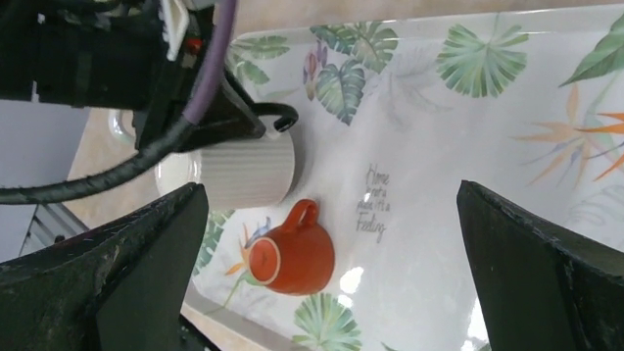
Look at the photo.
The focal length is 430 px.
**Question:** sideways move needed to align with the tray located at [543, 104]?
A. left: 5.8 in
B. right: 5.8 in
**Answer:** B.

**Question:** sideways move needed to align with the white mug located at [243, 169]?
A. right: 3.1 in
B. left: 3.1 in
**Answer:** B.

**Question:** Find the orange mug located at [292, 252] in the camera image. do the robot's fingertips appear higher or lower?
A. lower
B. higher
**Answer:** B.

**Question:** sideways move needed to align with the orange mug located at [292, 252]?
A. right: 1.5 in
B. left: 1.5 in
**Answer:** B.

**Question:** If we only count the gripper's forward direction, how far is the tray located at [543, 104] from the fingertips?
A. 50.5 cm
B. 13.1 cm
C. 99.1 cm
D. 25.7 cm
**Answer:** B.

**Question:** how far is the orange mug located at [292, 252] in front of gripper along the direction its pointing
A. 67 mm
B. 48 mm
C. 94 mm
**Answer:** A.

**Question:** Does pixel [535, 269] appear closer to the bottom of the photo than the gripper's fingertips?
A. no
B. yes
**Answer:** B.

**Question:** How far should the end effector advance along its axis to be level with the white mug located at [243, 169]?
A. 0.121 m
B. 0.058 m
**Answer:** A.

